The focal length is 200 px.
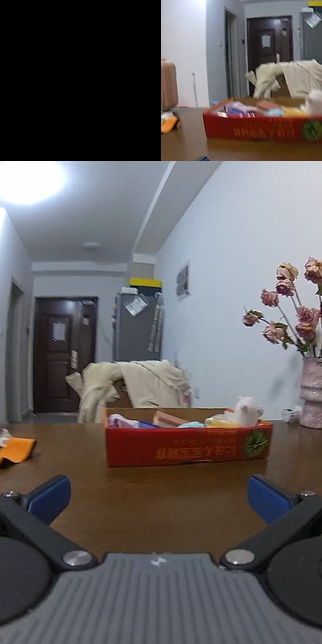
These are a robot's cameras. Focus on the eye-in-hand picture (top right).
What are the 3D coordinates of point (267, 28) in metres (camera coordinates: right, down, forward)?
(0.632, -1.345, 4.956)

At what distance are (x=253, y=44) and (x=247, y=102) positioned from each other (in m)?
4.518

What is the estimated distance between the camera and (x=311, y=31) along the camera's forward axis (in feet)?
9.834

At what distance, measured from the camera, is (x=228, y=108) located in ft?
1.970

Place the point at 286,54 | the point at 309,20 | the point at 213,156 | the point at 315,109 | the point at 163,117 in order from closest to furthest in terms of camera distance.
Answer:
the point at 213,156
the point at 315,109
the point at 163,117
the point at 309,20
the point at 286,54

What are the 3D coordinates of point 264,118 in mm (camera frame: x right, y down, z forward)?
(54, 90, 455)

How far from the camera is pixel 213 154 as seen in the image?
0.412 meters

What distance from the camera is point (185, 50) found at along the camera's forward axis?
3151mm

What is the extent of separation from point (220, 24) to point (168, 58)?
1.119 meters

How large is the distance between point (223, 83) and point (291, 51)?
2059mm

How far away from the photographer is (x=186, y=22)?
3.101 meters

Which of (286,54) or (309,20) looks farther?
(286,54)

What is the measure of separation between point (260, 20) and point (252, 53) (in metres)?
0.902

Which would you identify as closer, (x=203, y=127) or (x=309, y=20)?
(x=203, y=127)

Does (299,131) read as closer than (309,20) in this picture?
Yes

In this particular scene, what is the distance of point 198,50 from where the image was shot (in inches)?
121.59

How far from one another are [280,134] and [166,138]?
33.3 centimetres

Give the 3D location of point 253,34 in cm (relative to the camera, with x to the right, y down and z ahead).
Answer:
(27.8, -120.5, 508.0)

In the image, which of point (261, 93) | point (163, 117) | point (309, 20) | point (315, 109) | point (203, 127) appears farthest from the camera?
point (309, 20)

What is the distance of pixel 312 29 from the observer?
2990mm

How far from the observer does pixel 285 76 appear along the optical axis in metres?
1.313

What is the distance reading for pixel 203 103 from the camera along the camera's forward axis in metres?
3.153

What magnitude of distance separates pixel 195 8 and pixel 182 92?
1.401 metres
